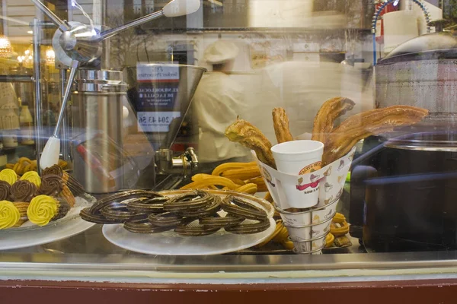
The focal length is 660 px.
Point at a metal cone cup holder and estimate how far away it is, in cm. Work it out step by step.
Pixel: (308, 201)
Opposite edges: (295, 251), (353, 148)
Size in pixels = √((353 − 295)² + (251 − 148)²) = 118 px
Real size ≈ 18.3 cm
Distance = focal length × real size ÷ size in pixels = 660 × 18.3 ÷ 118 = 102.4 cm
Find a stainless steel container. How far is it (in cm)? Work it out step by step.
Pixel: (99, 131)
Opposite edges: (97, 71), (100, 191)
Size in pixels = √((100 − 97)² + (191 − 71)²) = 120 px
Real size ≈ 24.6 cm
Distance = focal length × real size ÷ size in pixels = 660 × 24.6 ÷ 120 = 135.3 cm
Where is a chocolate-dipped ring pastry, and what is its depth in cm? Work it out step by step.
Pixel: (123, 197)
Opposite edges: (91, 207), (160, 194)
Size in pixels = √((160 − 91)² + (207 − 194)²) = 70 px
Real size ≈ 11.6 cm
Distance = focal length × real size ÷ size in pixels = 660 × 11.6 ÷ 70 = 109.4 cm
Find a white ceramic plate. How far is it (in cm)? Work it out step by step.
Pixel: (190, 242)
Opposite edges: (110, 242), (275, 226)
Size in pixels = √((275 − 110)² + (242 − 226)²) = 166 px
Real size ≈ 26.4 cm
Distance = focal length × real size ÷ size in pixels = 660 × 26.4 ÷ 166 = 105.0 cm
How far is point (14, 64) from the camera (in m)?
1.709
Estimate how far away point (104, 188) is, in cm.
130.5
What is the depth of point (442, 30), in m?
1.163
